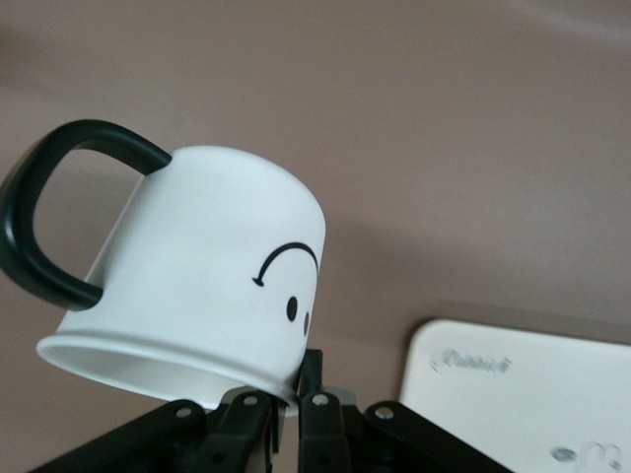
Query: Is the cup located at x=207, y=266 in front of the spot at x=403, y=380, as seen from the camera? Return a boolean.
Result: true
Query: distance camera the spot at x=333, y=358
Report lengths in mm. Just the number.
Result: 419
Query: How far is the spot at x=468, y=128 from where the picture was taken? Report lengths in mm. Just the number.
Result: 399
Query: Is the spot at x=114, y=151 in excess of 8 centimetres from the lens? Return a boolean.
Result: true
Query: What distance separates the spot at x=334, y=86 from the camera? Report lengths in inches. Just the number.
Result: 15.4
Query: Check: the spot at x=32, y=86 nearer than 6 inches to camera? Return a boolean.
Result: false
